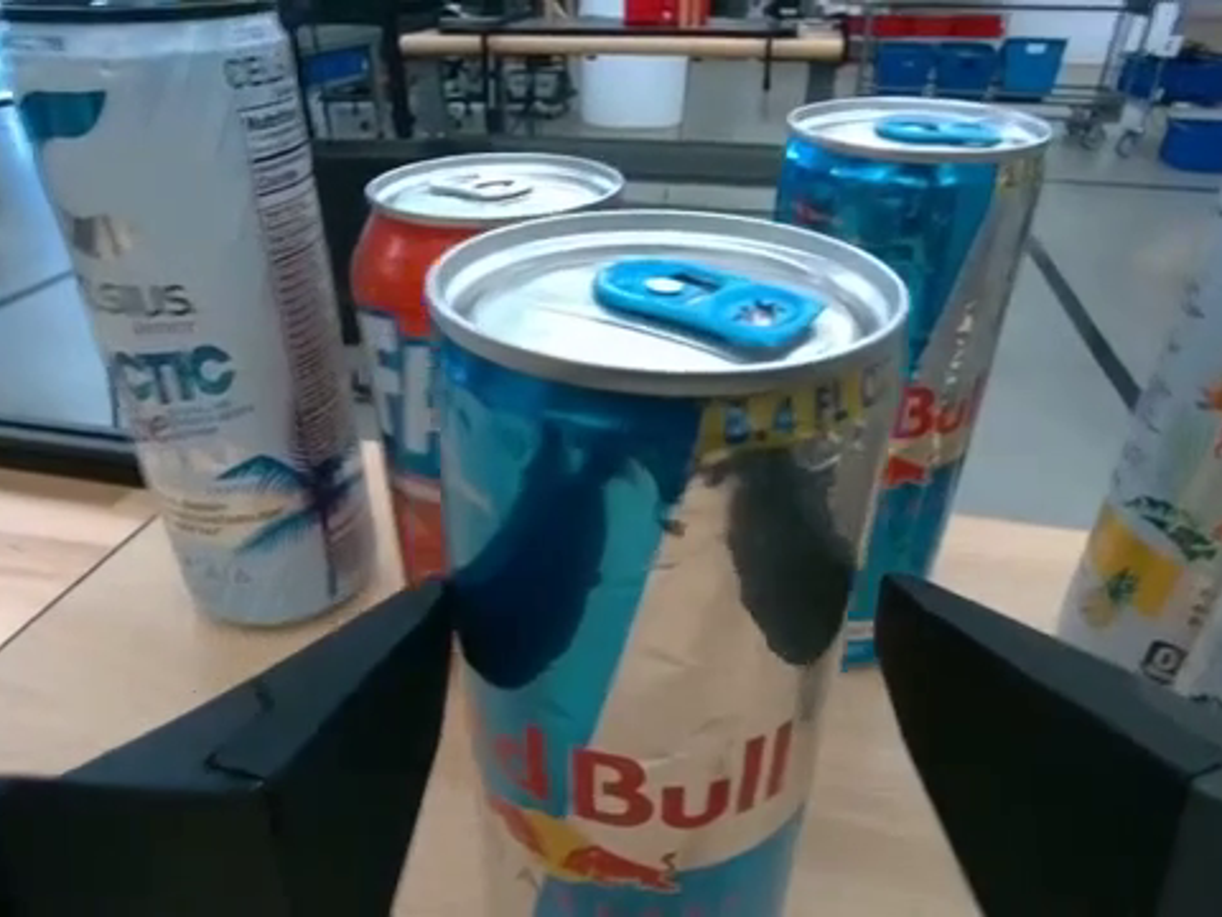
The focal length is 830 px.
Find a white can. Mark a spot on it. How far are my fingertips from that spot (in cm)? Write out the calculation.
Where the fingertips would meet: at (677, 602), depth: about 10.9 cm
White can: at (171, 304), depth: about 18.2 cm
Ahead = object depth - fingertip depth = 18.2 - 10.9 = 7.3 cm
Right of the fingertips: about -10.5 cm
Down from the fingertips: about -5.4 cm
Distance = sqrt(ahead^2 + right^2 + down^2) = sqrt(7.3^2 + (-10.5)^2 + (-5.4)^2) = 13.9 cm
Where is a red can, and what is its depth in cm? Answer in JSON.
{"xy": [400, 255], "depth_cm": 16.6}
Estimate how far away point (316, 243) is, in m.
0.205
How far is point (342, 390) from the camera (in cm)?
22.4
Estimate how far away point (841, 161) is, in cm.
16.1
